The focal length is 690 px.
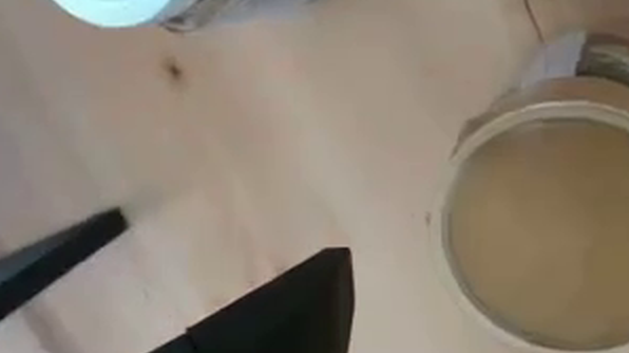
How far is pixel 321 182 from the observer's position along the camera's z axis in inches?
11.06

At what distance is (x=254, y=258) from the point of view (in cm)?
30.6

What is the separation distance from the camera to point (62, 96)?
31.8 centimetres

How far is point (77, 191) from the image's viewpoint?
33.2cm

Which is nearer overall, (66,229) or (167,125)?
(167,125)

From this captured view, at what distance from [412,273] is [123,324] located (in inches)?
5.81

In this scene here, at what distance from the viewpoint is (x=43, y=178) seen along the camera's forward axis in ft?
1.10

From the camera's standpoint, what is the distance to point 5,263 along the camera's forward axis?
1.192 feet

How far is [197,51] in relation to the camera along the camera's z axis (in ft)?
0.93

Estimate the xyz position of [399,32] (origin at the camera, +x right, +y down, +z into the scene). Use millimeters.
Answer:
(31, -52, 248)

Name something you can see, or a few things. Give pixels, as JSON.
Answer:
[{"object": "tan jar", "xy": [575, 231]}]

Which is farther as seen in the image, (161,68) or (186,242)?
(186,242)

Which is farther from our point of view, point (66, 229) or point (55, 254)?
point (66, 229)

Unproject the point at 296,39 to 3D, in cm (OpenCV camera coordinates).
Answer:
(-0.6, -5.2, 26.5)

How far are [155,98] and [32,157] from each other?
7.2cm

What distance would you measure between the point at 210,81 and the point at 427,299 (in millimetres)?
124

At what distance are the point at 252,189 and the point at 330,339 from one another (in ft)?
0.67

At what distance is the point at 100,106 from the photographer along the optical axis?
312mm
